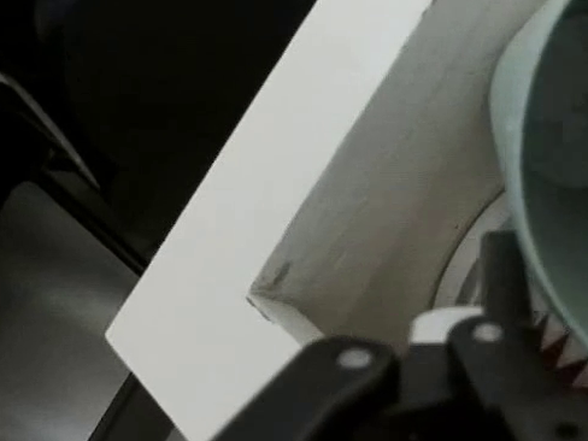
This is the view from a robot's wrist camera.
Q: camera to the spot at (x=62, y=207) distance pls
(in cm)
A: roughly 62.9 cm
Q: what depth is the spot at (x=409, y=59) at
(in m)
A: roughly 0.232 m
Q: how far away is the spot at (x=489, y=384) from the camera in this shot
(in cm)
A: roughly 11.0 cm
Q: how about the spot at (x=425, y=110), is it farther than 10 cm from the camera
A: yes
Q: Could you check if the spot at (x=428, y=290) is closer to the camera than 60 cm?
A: yes
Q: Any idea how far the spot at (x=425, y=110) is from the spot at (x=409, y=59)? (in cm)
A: roughly 1.9 cm
